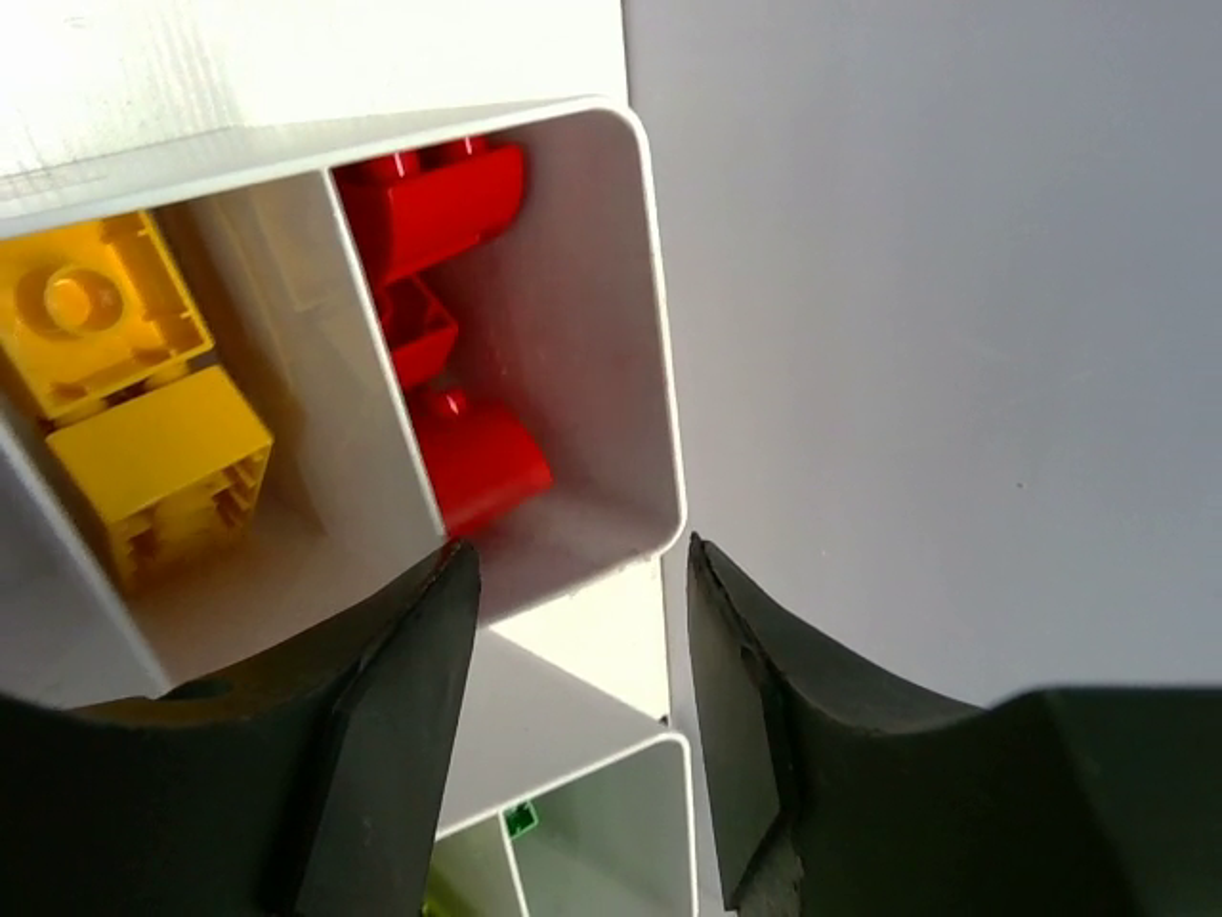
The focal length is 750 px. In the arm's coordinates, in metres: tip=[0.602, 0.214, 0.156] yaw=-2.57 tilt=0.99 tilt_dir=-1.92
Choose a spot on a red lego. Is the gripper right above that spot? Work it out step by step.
Red lego: at (485, 467)
Where the gripper would land: (465, 508)
Offset right in the image ~ 0.010 m
Offset up in the image ~ 0.007 m
Image right, in the arm's axes = (cos(yaw), sin(yaw)) = (cos(-2.57), sin(-2.57)) = (-0.841, -0.541)
Image up, in the arm's axes = (-sin(yaw), cos(yaw)) = (0.541, -0.841)
Move = offset right * image right + offset up * image up = 0.010 * (-0.841, -0.541) + 0.007 * (0.541, -0.841) = (-0.005, -0.011) m
Target = tip + move = (0.602, 0.214) + (-0.005, -0.011) = (0.597, 0.203) m
Length of the move = sqrt((-0.005)**2 + (-0.011)**2) = 0.012 m
Lined up (within 0.02 m)? 0.012 < 0.02, so yes
